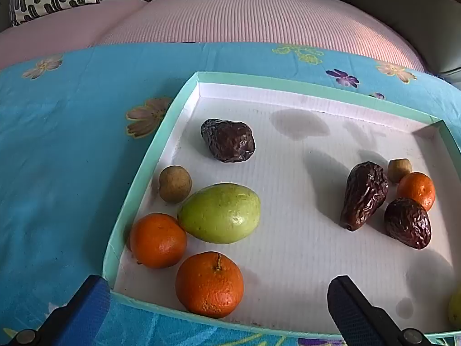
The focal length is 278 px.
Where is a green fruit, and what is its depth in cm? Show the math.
Location: (220, 212)
Edge pixels: (177, 213), (260, 213)
Size in the image = 260 - 177 = 83 px
Actual size ~ 5.1 cm
Depth = focal length * actual size / size in the image = 278 * 5.1 / 83 = 17.1 cm
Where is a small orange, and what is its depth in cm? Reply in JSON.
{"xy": [416, 190], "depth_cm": 17.7}
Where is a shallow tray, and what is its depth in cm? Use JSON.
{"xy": [150, 158], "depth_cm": 20.4}
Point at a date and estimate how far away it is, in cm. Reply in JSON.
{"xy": [228, 140], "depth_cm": 20.5}
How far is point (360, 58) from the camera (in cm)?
37.2
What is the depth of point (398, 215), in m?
0.170
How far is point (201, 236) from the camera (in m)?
0.170
